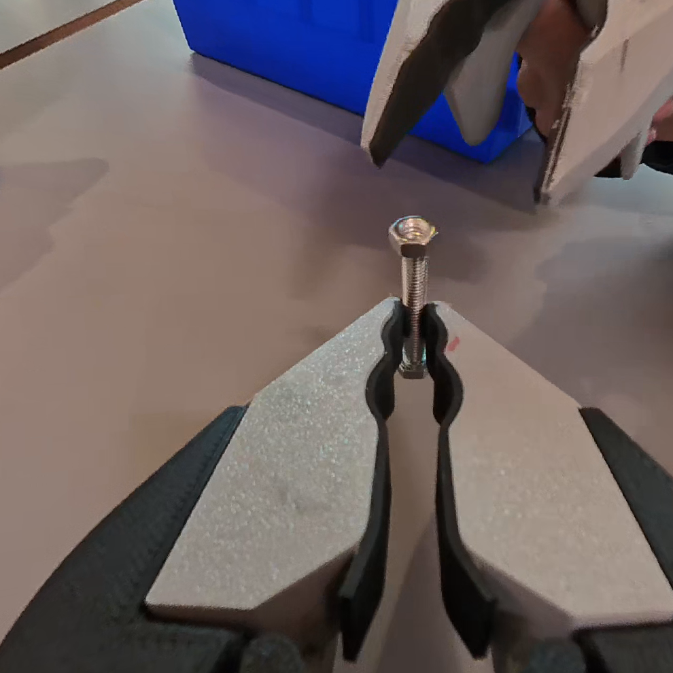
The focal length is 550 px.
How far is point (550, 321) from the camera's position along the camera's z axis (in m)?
0.239

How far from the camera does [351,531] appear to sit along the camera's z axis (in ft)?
0.239

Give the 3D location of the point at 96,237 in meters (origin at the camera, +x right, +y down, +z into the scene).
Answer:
(-0.116, -0.049, 0.299)

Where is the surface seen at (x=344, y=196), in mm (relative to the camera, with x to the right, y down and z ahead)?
(8, -79, 314)

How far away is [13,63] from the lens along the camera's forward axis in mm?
447

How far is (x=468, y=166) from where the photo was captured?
0.330m

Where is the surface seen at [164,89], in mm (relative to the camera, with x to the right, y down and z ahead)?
(-114, -172, 412)

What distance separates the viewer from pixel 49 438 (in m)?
0.218

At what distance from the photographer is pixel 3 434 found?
0.221m

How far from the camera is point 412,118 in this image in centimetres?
13.0

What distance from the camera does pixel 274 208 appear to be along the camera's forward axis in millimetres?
309

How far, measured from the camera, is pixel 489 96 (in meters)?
0.169
